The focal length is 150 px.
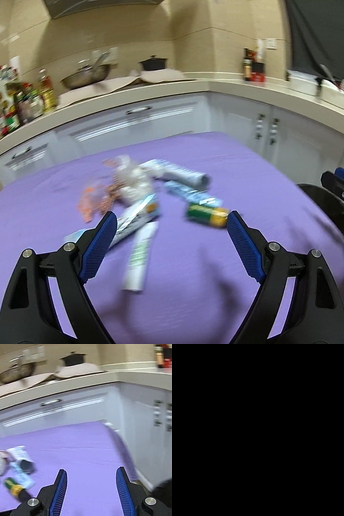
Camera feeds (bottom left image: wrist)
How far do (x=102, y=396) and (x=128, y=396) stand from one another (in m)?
0.151

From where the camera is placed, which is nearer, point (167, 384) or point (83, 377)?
point (167, 384)

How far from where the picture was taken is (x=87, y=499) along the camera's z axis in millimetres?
201

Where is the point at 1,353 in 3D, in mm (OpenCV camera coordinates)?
(-770, -694, 1077)

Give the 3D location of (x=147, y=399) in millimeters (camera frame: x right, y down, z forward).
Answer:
(287, -143, 651)

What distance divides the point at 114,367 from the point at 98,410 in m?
0.420

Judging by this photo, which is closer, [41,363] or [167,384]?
[167,384]

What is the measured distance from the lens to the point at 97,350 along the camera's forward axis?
1305 millimetres

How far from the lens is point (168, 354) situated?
0.841 meters

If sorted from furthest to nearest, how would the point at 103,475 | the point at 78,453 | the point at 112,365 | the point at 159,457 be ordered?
the point at 112,365, the point at 159,457, the point at 78,453, the point at 103,475

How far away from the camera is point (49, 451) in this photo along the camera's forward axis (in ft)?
1.143

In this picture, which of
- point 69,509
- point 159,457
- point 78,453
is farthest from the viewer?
point 159,457

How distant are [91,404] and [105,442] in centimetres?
55.8

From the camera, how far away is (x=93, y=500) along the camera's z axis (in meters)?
0.196

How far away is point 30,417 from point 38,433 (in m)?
0.384

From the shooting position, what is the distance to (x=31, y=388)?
75.0 centimetres

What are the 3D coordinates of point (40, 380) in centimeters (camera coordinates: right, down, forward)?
(-26.0, -28.4, 79.8)

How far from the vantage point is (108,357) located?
3.751 feet

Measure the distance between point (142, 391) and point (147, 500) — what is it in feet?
2.253

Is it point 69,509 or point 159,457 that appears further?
point 159,457

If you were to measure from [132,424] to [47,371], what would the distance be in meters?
0.885

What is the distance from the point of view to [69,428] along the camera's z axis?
46.4 cm

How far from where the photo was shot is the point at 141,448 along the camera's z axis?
0.826 m
